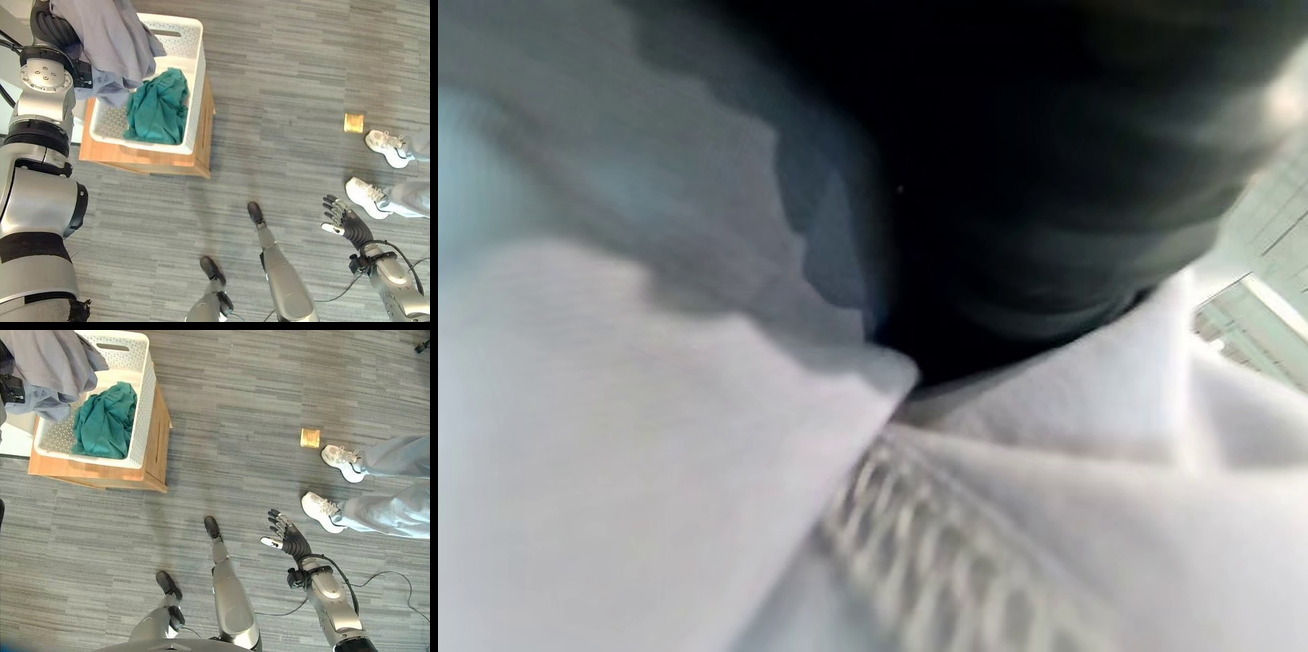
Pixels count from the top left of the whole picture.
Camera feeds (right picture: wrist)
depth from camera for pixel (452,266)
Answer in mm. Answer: about 75 mm
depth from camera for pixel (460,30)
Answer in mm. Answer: about 95 mm
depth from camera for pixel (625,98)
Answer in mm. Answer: about 80 mm
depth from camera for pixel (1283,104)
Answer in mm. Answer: about 88 mm
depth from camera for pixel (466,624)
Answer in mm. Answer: about 71 mm
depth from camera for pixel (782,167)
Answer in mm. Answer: about 88 mm
